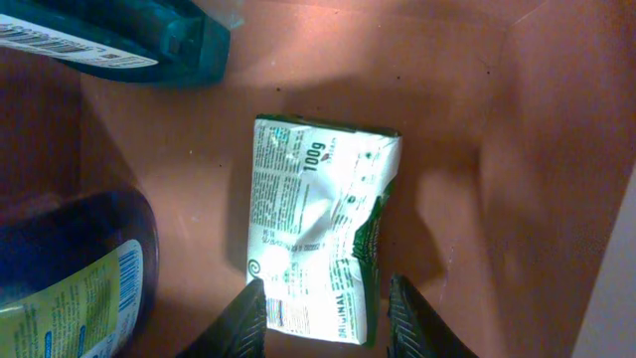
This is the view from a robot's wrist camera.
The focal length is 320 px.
<question>Side offset from my fingertips to the teal bottle seen at (140,41)?
Options: 5.4 centimeters right | 5.4 centimeters left</question>
<answer>5.4 centimeters left</answer>
<question>how do i move the hand so it points straight at the green-and-white packet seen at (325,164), left/right and up/down
Options: 0.4 centimeters right and 2.8 centimeters down | 0.4 centimeters right and 2.8 centimeters up</question>
<answer>0.4 centimeters right and 2.8 centimeters up</answer>
<question>How far in front of the tool tip does the teal bottle seen at (140,41) sit along the approach axis, ignoring sideways offset?
Options: 3.6 centimeters | 6.1 centimeters</question>
<answer>3.6 centimeters</answer>
<question>Forward distance along the gripper's axis, fingertips to the green-and-white packet?
Options: 0.4 centimeters | 1.7 centimeters | 3.4 centimeters | 0.8 centimeters</question>
<answer>3.4 centimeters</answer>
<question>Determine the vertical component, in the gripper camera image, of the teal bottle seen at (140,41)'s offset from the gripper's pointing line.
Options: 6.8 centimeters up | 6.8 centimeters down</question>
<answer>6.8 centimeters up</answer>
